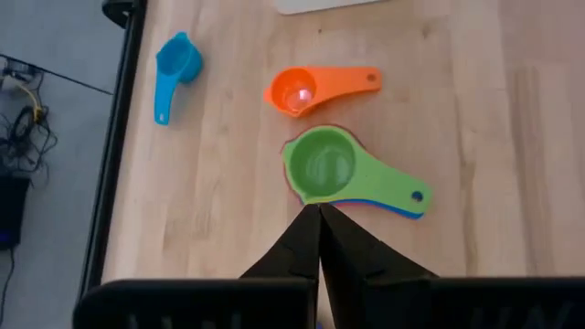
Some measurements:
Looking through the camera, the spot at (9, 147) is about 2.30 m away.
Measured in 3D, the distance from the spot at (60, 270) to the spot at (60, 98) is 1.25 m.
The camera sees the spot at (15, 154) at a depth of 2.26 m.
